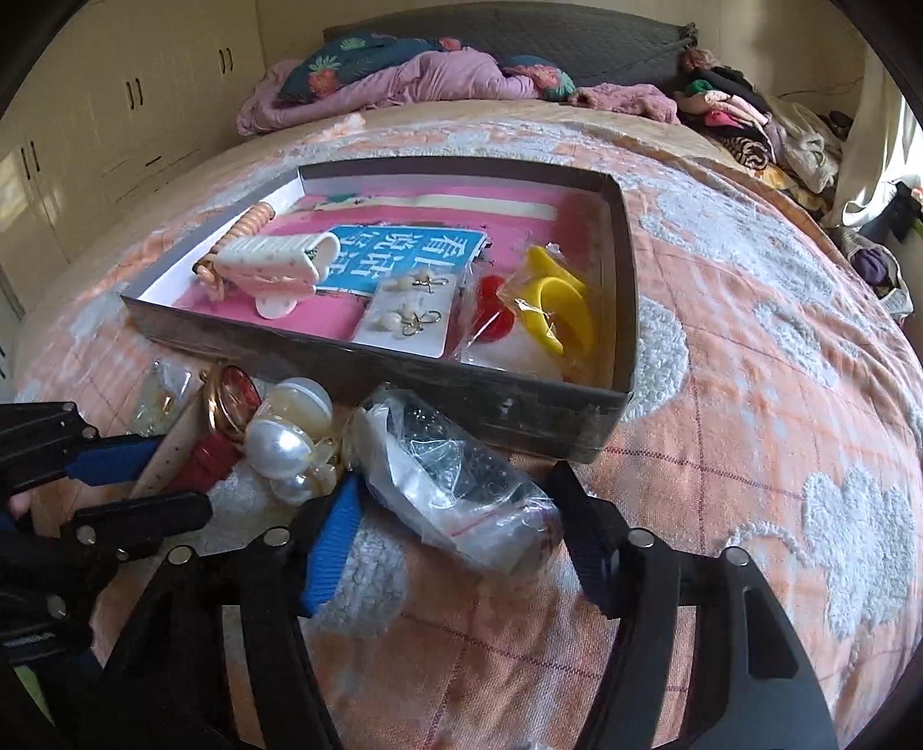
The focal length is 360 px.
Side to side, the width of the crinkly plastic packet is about 3.3 centimeters.
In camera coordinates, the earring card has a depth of 15.0 centimeters.
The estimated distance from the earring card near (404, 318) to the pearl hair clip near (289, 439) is 7.5 centimeters.
